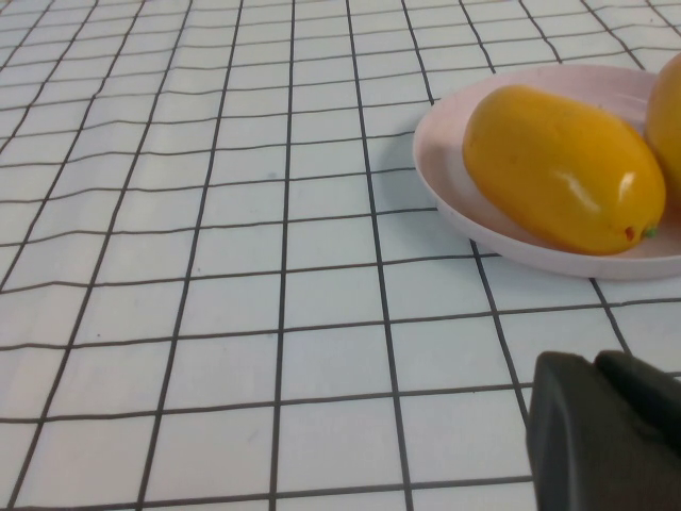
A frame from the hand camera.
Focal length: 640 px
Between the spot at (379, 202) and the pink plate at (452, 187), the distance is 0.041 m.
Depth-wise, of the pink plate at (452, 187) and the spot at (219, 346), the nearer is the spot at (219, 346).
In this photo, of the spot at (134, 290) and the spot at (155, 31), the one closer to the camera is the spot at (134, 290).
Comparing the spot at (379, 202) and the spot at (114, 51), the smaller distance from the camera belongs to the spot at (379, 202).
For the spot at (79, 43) versus the spot at (38, 108), the deeper object is the spot at (79, 43).
